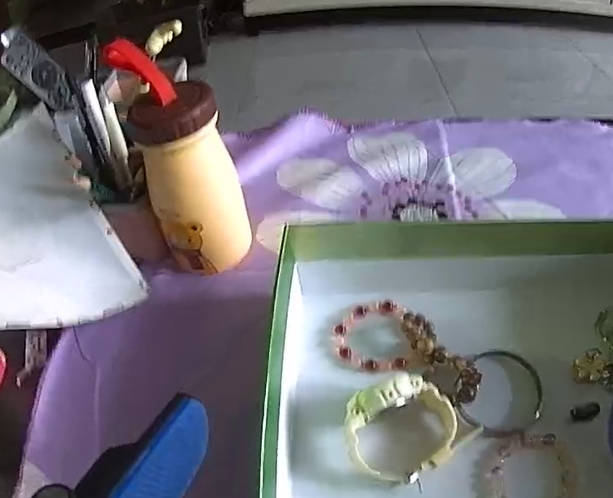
At what distance from the camera does point column 573, row 90 appear? Measure in cm. Answer in JSON.
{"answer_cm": 135.8}
At what distance from the camera does point column 455, row 479 appear? Measure in cm. Answer in JSON.
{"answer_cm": 25.4}
At what distance from the camera does point column 327, row 61 appear? Measure in cm. Answer in JSON.
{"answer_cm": 155.6}
